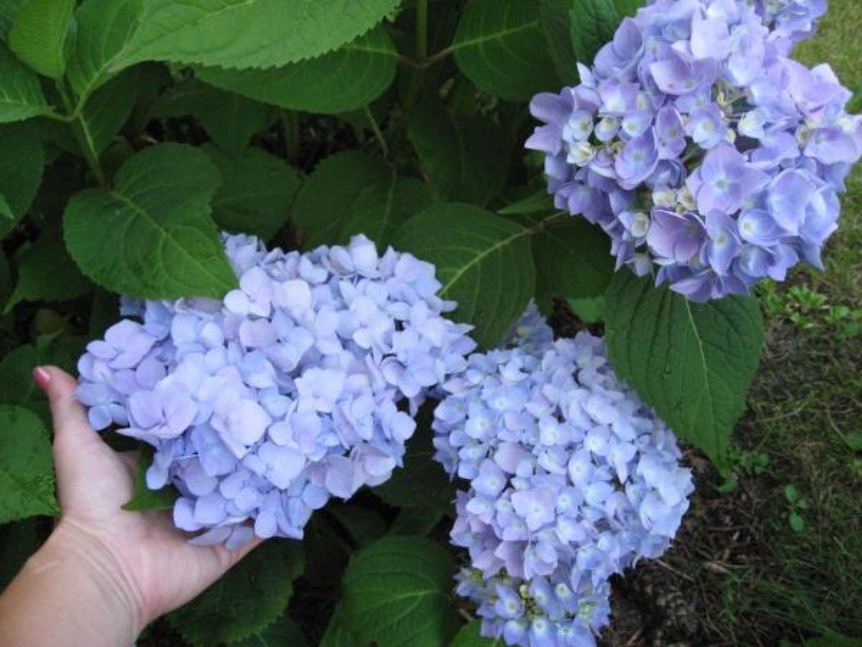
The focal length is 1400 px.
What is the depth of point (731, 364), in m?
0.88
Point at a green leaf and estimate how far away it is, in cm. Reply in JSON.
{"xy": [319, 78], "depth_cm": 91.3}
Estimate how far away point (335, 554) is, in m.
1.12
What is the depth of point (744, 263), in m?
0.78
